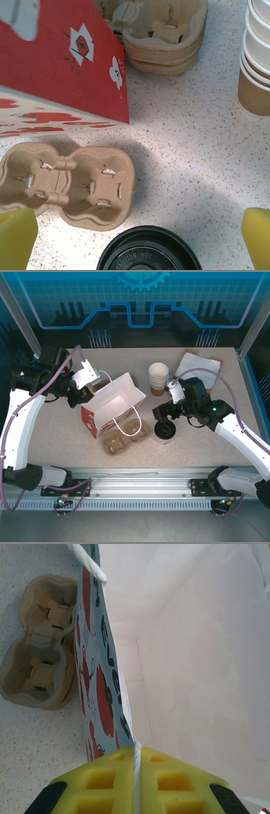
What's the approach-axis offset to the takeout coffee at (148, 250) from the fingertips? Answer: 2 inches
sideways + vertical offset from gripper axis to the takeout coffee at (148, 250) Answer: 0 inches to the right / 3 inches down
